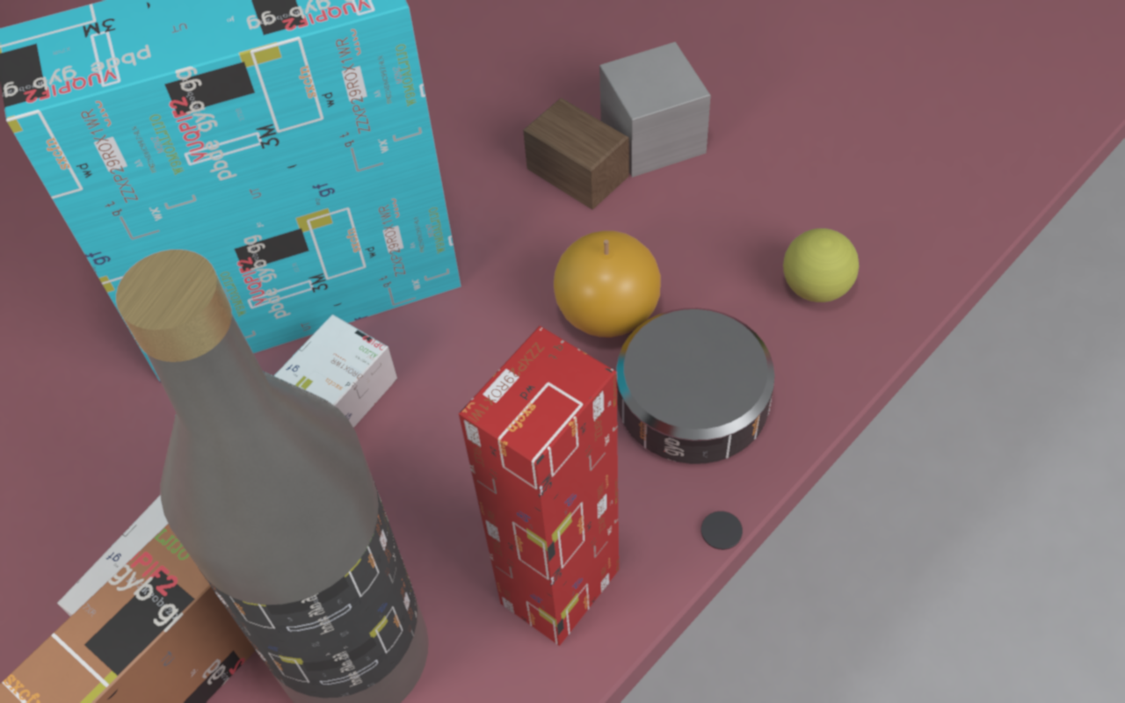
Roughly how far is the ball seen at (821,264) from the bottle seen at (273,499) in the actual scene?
14.7 in

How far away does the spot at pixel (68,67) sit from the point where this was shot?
21.6 in

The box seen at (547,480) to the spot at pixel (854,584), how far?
43.4 in

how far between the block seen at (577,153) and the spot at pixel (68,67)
11.9 in

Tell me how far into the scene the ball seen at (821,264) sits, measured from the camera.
27.1 in

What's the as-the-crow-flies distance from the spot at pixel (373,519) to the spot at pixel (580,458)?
3.4 in

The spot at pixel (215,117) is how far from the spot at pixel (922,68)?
19.1 in

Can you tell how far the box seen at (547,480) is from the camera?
18.7 in

